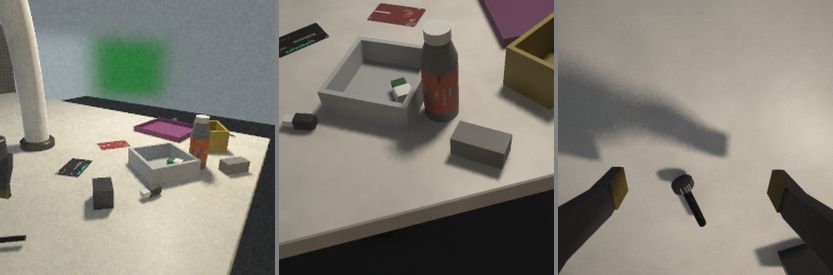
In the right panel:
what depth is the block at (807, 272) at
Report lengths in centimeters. Its depth is about 16.7cm.
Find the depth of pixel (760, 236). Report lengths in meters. I'd estimate 0.184m.
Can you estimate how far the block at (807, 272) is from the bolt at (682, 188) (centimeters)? I'd say 16.6cm.
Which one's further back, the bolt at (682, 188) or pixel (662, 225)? Pixel (662, 225) is farther.
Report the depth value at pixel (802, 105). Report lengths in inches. Maybe 5.1in.
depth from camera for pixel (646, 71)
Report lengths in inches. Close to 4.6in.
